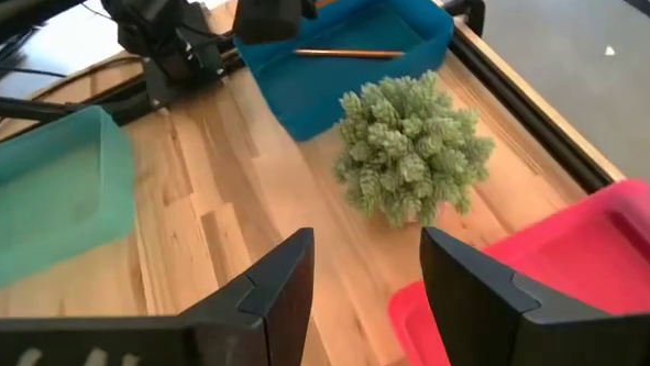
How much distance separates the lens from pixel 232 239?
0.441 metres

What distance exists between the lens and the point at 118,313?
426 mm

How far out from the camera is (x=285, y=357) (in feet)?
0.236

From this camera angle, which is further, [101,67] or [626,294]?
[101,67]

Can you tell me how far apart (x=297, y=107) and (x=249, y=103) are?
0.079 metres

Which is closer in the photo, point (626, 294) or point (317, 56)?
point (626, 294)

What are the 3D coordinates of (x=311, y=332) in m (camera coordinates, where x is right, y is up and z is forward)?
(-0.013, -0.155, 0.371)

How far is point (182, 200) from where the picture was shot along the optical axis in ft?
1.586

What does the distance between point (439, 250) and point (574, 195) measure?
0.376 metres

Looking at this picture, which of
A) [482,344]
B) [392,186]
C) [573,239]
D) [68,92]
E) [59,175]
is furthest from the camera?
[68,92]

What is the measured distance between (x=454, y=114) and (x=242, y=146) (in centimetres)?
30.2

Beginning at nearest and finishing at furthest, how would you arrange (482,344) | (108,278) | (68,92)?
(482,344) → (108,278) → (68,92)

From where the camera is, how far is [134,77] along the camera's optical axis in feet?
1.994

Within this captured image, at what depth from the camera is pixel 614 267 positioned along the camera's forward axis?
1.103 ft

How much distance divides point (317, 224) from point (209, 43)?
34.5cm

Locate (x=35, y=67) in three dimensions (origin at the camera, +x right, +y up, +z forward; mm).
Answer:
(-560, 224, 702)

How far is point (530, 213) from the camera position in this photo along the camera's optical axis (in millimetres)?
378

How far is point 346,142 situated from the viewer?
1.110 ft

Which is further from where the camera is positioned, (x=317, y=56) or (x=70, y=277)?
(x=317, y=56)

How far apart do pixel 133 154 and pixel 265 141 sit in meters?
0.209

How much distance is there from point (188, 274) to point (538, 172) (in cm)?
42.5

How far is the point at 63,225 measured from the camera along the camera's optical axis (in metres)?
0.500

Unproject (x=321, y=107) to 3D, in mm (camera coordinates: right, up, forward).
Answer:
(-4, 98, 460)
